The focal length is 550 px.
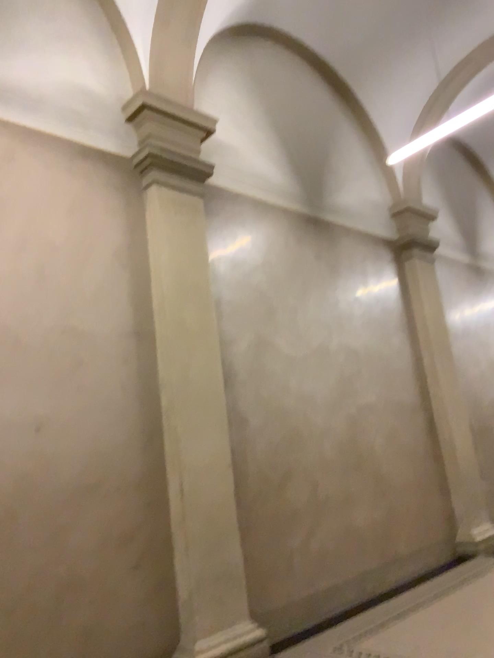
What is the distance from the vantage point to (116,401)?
4.19 m

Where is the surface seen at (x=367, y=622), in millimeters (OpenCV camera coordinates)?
(1020, 2510, 4570)

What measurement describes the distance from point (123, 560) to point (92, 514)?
411mm

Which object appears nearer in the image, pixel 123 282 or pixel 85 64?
pixel 123 282

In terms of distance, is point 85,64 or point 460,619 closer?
point 460,619

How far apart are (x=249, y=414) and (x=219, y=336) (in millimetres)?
776

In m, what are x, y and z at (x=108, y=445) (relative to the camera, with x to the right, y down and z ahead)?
(-1.02, 0.91, 4.05)

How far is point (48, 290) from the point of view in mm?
4016

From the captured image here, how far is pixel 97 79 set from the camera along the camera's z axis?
5.00 m

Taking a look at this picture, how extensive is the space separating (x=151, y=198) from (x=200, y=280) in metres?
0.84

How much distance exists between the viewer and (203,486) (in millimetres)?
4320

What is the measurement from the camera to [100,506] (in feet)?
12.7

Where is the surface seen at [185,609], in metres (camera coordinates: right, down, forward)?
(-0.44, 2.11, 4.01)

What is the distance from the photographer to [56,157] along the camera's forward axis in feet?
14.3

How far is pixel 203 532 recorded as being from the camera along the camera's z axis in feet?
13.8

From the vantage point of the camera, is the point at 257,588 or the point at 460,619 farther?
the point at 257,588

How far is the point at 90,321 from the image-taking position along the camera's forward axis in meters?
4.20

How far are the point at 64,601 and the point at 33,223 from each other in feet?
8.62

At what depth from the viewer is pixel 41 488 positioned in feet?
11.9

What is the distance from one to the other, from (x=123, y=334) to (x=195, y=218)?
1267 millimetres

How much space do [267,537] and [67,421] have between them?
6.99 ft
